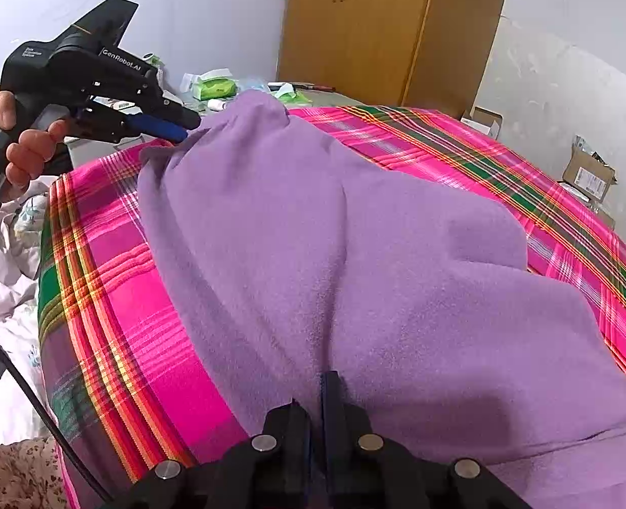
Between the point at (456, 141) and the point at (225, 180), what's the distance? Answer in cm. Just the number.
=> 42.2
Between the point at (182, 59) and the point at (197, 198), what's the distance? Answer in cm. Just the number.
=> 139.2
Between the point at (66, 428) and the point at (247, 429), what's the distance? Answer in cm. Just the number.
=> 9.3
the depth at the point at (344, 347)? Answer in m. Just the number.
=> 0.127
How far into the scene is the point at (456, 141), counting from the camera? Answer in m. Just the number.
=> 0.469
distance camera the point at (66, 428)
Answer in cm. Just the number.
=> 9.5
